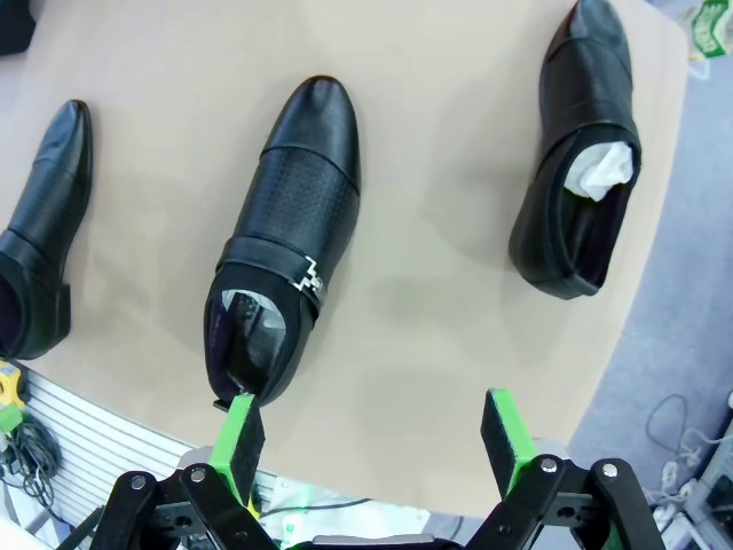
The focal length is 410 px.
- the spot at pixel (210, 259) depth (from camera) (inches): 15
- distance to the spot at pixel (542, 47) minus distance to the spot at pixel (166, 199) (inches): -2
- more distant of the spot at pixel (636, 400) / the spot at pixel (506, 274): spot at pixel (636, 400)
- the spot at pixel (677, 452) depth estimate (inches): 53
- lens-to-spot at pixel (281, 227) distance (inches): 11
